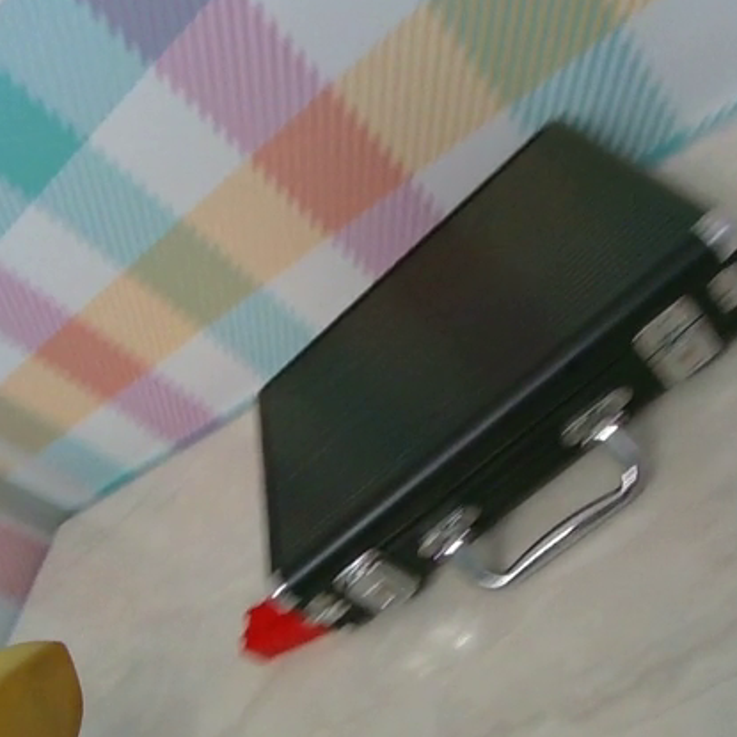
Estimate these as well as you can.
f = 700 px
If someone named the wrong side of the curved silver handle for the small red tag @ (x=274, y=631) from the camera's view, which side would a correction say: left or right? left
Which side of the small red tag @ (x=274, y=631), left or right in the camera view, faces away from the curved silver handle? left
